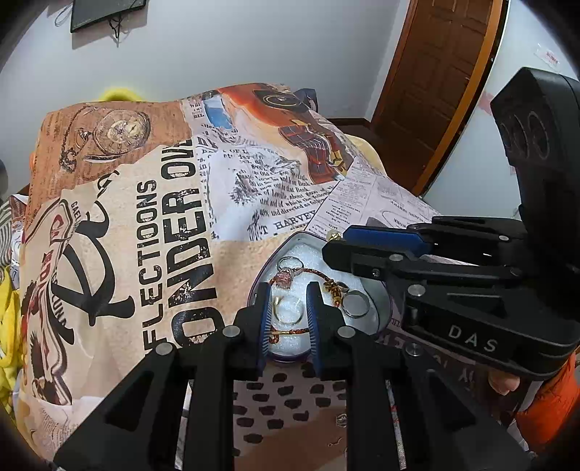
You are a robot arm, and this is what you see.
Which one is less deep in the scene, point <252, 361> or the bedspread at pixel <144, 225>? Point <252, 361>
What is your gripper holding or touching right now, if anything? A bowl of jewellery
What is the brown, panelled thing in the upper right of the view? It is a wooden door.
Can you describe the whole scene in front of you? A black gripper is reaching over a surface covered with a patterned cloth printed with pictures and lettering. Beneath its fingers is a light container holding rings and other jewellery. Behind are pale walls and a brown door, and part of a person's hand and orange sleeve shows on the right.
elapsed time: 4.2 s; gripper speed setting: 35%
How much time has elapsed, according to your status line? 4.2 s
